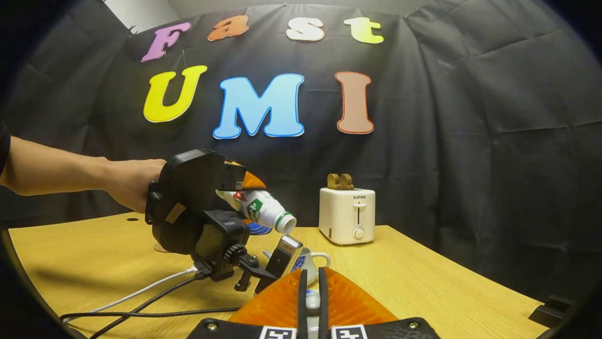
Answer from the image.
The point at (443, 101) to the point at (168, 116), how far (inches)? Answer in a sentence. In the real scene, the point at (443, 101) and the point at (168, 116) are separated by 42.2 in, point to point.
what depth is the point at (213, 258) at
I need it in inches. Answer in a sentence. The point at (213, 258) has a depth from the camera of 7.4 in.
Say the depth of the point at (391, 245). I need it in inches. Use a full sentence. The distance between the camera and the point at (391, 245) comes out to 18.8 in.
